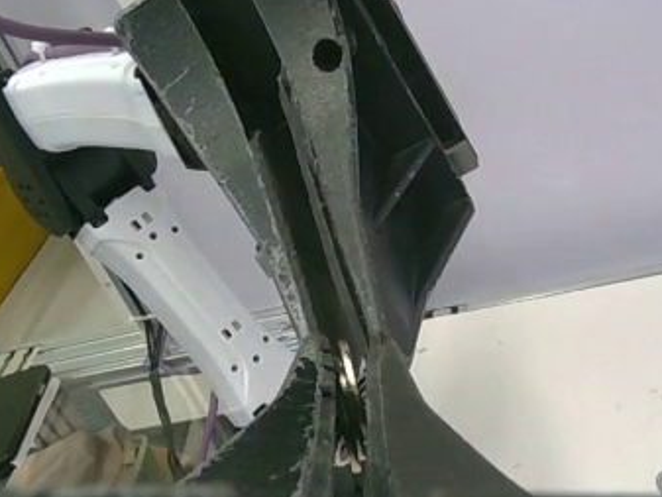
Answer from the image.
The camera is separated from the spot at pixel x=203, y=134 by 203 millimetres.
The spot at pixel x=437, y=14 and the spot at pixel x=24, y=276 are 2675 millimetres apart.
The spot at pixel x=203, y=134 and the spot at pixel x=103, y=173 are 377 millimetres apart.
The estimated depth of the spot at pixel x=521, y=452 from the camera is 657 millimetres.
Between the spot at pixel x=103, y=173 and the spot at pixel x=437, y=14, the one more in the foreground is the spot at pixel x=103, y=173.
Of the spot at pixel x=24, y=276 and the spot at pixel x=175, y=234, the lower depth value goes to the spot at pixel x=175, y=234.
